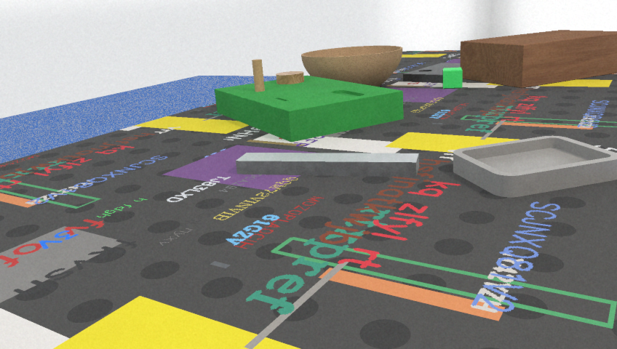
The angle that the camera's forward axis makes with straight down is 72°.
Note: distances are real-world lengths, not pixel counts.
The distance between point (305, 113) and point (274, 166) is 0.111m.
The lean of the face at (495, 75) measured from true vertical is 0°.
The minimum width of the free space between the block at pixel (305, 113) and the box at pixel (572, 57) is 0.212m.
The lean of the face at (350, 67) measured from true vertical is 20°.
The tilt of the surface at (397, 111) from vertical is 0°.
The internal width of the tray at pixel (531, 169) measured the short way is 0.058m.
